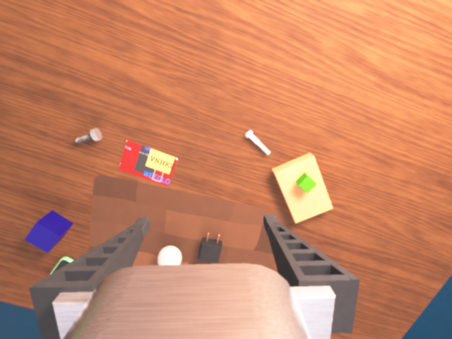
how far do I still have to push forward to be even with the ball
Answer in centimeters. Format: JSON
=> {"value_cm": 23.5}
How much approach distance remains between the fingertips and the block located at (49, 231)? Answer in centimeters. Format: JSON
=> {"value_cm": 22.8}
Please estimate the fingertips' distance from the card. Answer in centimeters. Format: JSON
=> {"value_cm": 28.4}
